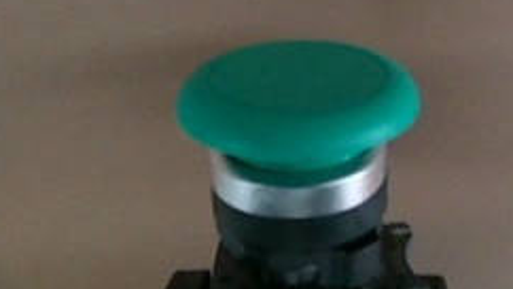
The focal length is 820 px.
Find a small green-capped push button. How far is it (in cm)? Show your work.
Position in the image: (293, 111)
Endpoints: (177, 111), (416, 111)
Apparent span = 416 - 177 = 239 px
True span ≈ 3.8 cm
Depth = focal length × true span / apparent span = 820 × 3.8 / 239 = 13.0 cm
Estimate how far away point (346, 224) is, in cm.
13.0
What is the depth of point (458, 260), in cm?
32.8
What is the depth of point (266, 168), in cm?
12.8
